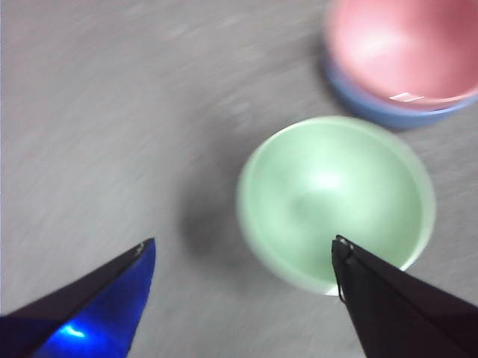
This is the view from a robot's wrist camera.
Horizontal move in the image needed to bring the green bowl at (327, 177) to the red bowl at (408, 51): right.
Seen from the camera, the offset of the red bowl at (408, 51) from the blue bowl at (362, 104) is 7.3 cm to the right, 7.2 cm up and 6.1 cm forward.
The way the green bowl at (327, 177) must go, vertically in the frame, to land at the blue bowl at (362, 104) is up.
